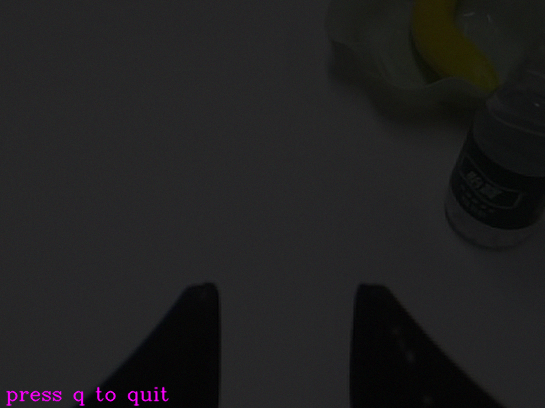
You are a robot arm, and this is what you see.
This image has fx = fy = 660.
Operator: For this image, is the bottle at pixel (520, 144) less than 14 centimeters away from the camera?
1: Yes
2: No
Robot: 2
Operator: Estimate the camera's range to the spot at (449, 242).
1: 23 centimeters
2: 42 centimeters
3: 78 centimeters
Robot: 2
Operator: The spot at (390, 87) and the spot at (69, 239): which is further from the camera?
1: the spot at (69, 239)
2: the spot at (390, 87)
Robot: 2
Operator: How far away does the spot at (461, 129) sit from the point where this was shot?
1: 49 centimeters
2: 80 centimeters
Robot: 1
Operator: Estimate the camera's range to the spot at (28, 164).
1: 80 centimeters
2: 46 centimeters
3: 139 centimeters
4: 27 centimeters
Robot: 2
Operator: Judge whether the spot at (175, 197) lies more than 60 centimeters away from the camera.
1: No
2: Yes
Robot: 1
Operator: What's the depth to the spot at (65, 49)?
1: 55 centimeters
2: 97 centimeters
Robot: 1
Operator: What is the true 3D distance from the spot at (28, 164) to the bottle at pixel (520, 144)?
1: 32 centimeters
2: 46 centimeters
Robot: 1
